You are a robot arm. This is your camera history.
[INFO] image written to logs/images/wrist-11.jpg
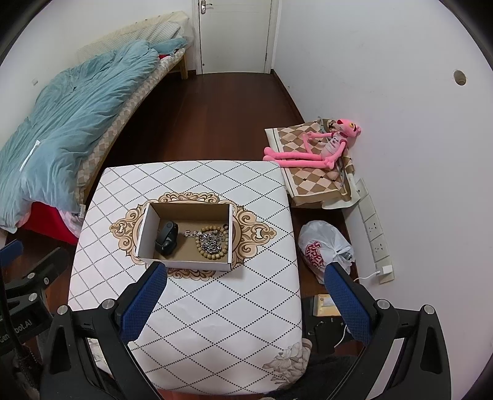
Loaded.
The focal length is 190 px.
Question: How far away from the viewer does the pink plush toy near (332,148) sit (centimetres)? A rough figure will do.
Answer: 76

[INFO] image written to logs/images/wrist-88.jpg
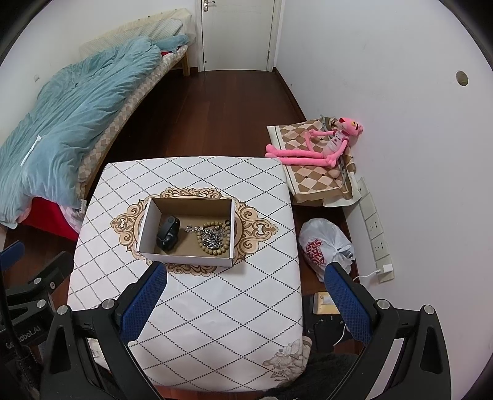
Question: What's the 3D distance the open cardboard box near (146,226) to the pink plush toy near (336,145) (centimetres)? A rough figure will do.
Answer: 79

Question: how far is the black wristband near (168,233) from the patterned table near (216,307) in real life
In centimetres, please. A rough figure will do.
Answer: 18

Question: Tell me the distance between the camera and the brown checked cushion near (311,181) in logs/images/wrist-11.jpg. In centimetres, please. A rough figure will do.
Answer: 80

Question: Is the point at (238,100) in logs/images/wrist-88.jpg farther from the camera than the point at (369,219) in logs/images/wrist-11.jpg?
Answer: yep

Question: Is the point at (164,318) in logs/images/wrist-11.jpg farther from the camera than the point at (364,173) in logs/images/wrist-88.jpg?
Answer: nope

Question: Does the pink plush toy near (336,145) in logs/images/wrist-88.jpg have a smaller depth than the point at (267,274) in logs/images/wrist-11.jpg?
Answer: nope

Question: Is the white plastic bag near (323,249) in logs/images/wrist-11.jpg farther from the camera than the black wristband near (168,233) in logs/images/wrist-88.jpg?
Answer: yep

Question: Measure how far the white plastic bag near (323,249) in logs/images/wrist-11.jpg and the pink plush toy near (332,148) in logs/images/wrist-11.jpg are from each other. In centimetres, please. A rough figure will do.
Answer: 44

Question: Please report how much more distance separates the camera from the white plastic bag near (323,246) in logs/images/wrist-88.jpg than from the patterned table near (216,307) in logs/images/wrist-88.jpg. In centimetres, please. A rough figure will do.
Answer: 35

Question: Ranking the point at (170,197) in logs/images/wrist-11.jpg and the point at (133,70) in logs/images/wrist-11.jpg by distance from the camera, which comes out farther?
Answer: point at (133,70) in logs/images/wrist-11.jpg

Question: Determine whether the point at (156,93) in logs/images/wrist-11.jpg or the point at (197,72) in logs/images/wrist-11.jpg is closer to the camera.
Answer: point at (156,93) in logs/images/wrist-11.jpg

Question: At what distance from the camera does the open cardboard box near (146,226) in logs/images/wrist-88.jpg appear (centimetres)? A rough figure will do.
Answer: 35

